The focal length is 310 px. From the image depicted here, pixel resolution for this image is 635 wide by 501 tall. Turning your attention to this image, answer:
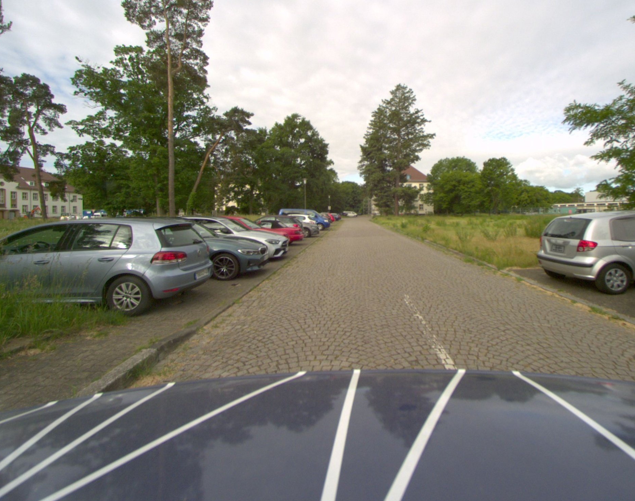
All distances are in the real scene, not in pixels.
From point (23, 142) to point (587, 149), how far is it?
65167 millimetres

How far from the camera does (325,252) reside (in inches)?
520

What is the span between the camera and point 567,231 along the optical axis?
591cm

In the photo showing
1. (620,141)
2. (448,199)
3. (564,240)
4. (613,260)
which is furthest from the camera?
(448,199)

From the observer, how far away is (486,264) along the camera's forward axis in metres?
9.09

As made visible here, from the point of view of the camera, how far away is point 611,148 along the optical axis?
7906mm

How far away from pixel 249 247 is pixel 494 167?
186 ft

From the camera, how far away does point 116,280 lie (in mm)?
5035

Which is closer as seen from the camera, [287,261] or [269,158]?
[287,261]

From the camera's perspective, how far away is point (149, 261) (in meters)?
5.10

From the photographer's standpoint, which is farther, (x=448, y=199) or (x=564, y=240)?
(x=448, y=199)

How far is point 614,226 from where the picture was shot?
4.98 metres

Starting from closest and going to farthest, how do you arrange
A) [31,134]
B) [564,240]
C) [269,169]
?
[564,240] < [31,134] < [269,169]

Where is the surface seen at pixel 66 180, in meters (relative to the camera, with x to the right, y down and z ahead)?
(-37.15, -10.94, 51.33)

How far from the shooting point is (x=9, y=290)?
16.1 ft

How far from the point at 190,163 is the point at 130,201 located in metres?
21.6

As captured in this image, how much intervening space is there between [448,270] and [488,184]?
56936 mm

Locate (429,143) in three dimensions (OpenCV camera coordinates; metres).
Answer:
(24.98, -23.57, 63.84)

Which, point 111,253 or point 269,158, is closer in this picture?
point 111,253

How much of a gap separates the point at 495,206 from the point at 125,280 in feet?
217

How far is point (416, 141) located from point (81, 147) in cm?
6801

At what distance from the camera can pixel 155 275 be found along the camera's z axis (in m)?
5.06

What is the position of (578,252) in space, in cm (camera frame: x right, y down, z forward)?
(486, 6, 519)
